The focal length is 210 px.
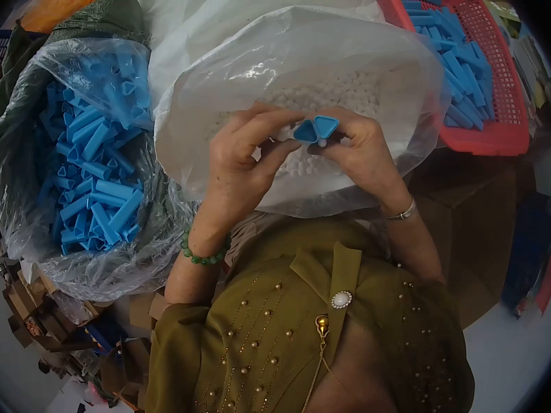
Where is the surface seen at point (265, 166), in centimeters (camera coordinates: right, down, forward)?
(-0.9, -3.6, 18.9)

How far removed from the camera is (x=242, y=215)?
20.2 centimetres

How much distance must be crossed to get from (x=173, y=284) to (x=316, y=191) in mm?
241

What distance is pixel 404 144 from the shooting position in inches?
10.09

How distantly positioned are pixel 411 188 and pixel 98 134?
0.749 m

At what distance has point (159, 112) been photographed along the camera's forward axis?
0.547 feet

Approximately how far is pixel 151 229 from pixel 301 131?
1.067ft

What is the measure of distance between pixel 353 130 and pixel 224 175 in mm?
134

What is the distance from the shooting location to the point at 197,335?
18.3 cm

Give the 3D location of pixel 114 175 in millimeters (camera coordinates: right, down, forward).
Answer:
(-343, -72, 356)

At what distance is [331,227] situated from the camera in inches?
12.62

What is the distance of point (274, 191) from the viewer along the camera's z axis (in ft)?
1.021

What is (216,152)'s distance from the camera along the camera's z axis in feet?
0.536

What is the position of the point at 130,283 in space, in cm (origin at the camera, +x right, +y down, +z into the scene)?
(-31.0, 16.5, 35.8)

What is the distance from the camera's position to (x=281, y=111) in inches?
6.79

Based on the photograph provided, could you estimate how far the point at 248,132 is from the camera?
0.164 metres
